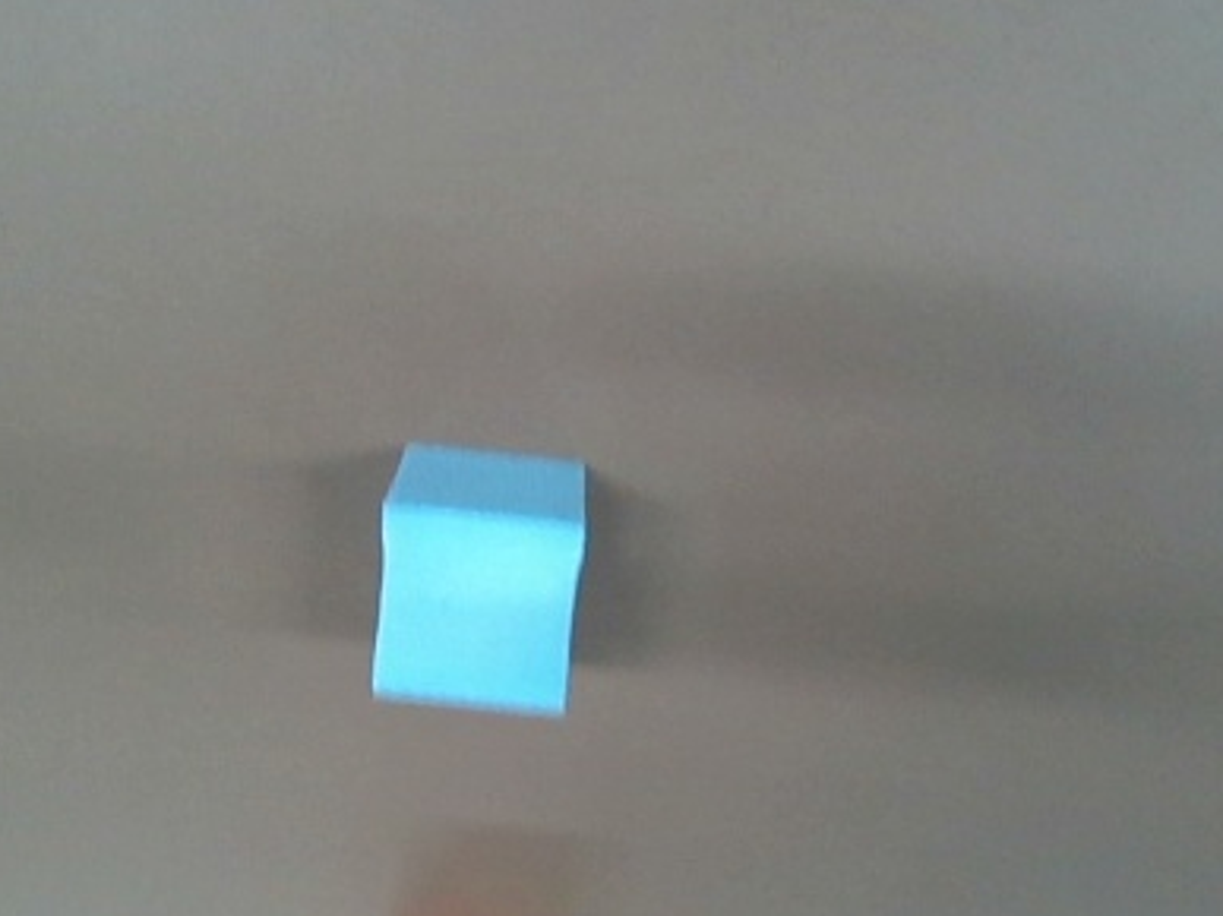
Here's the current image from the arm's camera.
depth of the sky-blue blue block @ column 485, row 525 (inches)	14
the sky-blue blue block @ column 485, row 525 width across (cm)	6
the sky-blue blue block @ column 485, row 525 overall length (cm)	8
